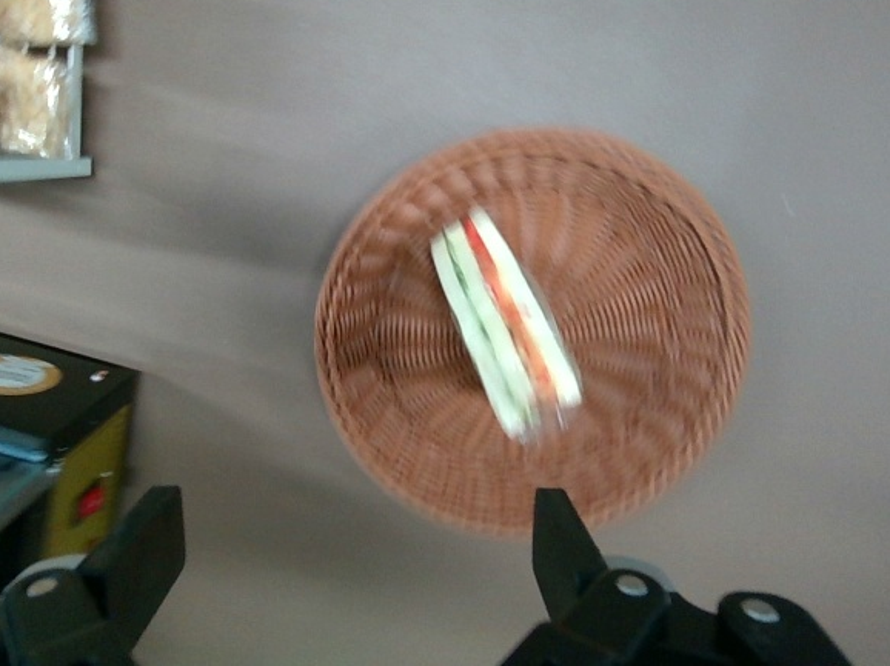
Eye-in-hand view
**For a two-finger grasp, how wide is the basket in centimeters? Answer in JSON.**
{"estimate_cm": 29.0}

